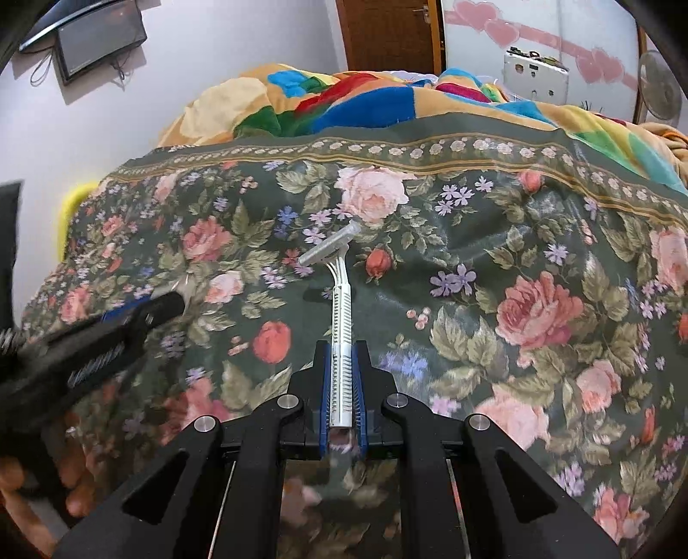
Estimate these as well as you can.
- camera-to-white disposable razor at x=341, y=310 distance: 14 cm.
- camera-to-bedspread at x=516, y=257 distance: 13 cm.
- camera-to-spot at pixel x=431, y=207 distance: 16 cm.
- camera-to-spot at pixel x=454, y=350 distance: 13 cm.
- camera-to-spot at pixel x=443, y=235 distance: 16 cm.
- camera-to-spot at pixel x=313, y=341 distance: 15 cm.
